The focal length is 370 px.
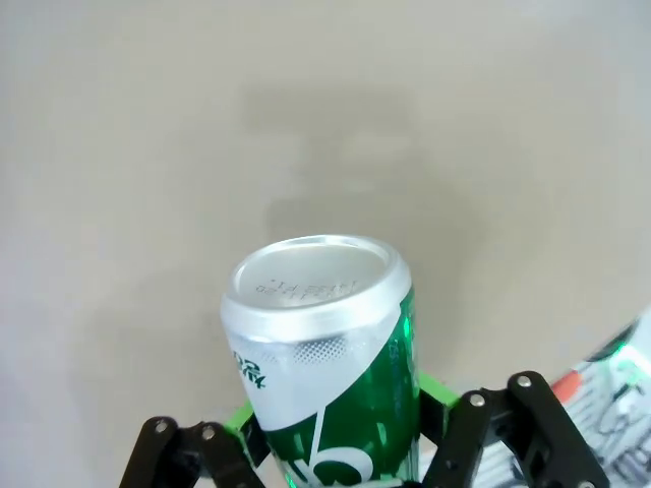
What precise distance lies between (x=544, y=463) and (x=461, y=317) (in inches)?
5.50

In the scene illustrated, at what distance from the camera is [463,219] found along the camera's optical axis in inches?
7.59

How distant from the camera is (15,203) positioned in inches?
6.34

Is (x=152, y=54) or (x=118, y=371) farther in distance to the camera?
(x=118, y=371)

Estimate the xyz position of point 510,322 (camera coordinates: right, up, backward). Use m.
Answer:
(0.119, -0.047, -0.217)

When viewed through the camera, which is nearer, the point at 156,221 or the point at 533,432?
the point at 533,432

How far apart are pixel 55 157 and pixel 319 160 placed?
14.5 cm

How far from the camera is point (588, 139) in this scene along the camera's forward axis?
0.187 meters

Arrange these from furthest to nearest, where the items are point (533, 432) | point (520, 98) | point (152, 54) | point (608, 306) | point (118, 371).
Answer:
point (608, 306) > point (118, 371) > point (520, 98) > point (152, 54) > point (533, 432)

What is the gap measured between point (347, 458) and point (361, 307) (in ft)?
0.153

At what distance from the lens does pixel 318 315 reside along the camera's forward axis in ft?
0.271

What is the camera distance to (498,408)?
9.5 cm

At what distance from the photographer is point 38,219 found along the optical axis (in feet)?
0.544

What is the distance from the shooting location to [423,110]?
173 mm

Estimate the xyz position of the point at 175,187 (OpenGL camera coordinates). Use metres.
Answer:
(-0.075, 0.031, -0.172)

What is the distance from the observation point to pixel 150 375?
0.200 metres

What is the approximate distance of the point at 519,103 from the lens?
0.176 meters

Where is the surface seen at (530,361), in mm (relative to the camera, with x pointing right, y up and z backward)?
(147, -80, -229)

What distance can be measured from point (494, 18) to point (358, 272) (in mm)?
171

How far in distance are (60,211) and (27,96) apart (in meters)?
0.072

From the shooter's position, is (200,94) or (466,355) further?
(466,355)

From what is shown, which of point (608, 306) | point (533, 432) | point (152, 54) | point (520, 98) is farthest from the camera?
point (608, 306)

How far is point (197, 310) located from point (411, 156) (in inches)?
5.49
